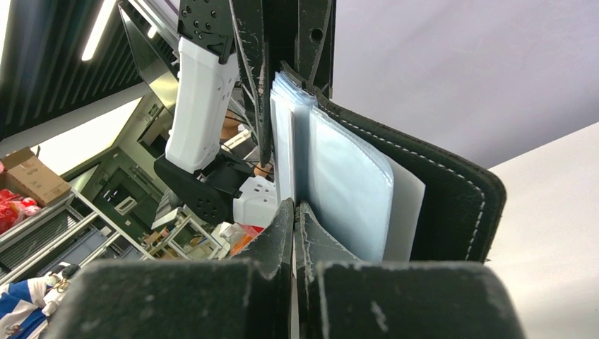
range to the surface at (175, 133) ... 39.7 cm
range to the surface at (544, 241) ... 39.6 cm
range to the surface at (324, 66) ... 22.2 cm
range to the surface at (56, 295) ... 77.8 cm
range to the surface at (186, 228) ... 468.3 cm
range to the surface at (42, 176) ... 293.5 cm
the surface at (383, 281) distance from viewpoint ... 3.3 cm
